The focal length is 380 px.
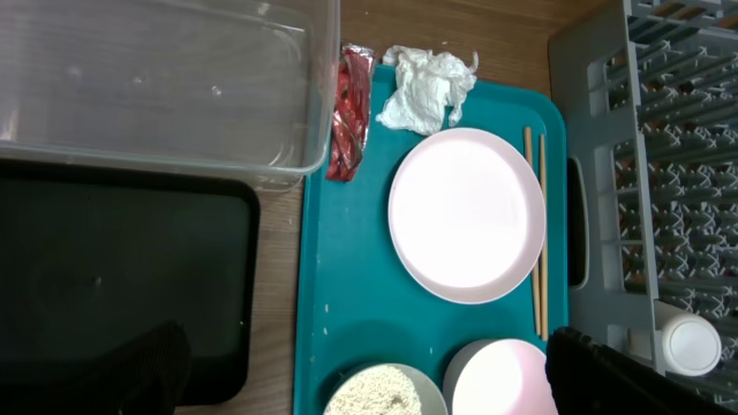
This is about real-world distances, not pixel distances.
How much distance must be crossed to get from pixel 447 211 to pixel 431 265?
0.204 ft

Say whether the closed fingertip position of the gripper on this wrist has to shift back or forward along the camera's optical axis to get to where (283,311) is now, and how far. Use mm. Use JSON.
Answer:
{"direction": "forward", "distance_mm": 264}

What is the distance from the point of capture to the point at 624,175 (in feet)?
1.268

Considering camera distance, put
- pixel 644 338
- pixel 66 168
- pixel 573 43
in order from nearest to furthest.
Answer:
pixel 66 168
pixel 644 338
pixel 573 43

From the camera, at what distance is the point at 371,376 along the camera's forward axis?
362 mm

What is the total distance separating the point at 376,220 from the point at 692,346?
0.325m

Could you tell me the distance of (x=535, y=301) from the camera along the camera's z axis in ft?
1.408

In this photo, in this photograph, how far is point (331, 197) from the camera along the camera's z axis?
38.3 cm

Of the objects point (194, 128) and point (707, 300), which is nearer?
point (194, 128)

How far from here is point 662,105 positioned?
0.471 m

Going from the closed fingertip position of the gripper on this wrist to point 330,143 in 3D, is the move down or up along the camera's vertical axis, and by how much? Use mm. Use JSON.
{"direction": "up", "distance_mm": 98}

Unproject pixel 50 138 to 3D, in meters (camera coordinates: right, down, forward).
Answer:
(-0.278, -0.061, 0.322)

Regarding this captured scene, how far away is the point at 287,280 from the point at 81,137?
22.3 centimetres

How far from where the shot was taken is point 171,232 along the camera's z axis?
1.119 feet

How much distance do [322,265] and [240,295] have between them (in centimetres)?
8.1

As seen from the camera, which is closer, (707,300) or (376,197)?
(376,197)

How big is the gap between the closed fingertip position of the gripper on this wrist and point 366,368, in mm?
282

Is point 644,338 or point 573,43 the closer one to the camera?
point 644,338

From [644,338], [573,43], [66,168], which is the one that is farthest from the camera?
[573,43]

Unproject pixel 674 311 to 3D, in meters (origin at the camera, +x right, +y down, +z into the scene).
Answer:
(0.295, 0.100, 0.360)

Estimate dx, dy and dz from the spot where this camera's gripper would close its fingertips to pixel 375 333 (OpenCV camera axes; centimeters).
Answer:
(0.6, 9.3, 28.4)

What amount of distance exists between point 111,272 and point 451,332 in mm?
332

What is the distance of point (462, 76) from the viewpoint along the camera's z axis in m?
0.376

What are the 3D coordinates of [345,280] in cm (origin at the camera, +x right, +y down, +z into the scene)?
(-2.5, 7.2, 37.7)

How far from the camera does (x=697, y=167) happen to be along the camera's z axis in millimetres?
486

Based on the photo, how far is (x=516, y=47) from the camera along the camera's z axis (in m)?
0.469

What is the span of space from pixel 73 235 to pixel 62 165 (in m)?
0.061
